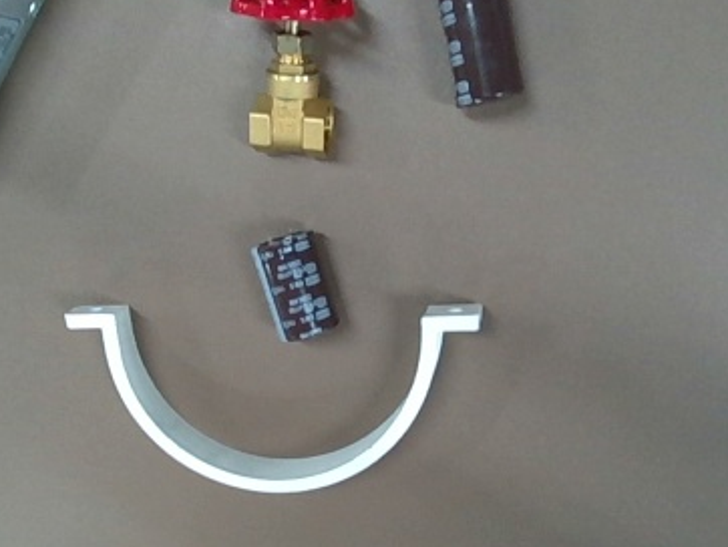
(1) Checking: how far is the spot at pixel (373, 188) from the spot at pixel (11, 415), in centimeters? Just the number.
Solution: 23.2
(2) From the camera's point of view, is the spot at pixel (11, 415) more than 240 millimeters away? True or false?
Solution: True
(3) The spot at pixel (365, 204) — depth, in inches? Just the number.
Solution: 14.6
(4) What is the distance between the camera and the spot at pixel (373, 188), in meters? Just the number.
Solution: 0.369
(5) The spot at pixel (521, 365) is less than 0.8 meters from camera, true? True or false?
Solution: True
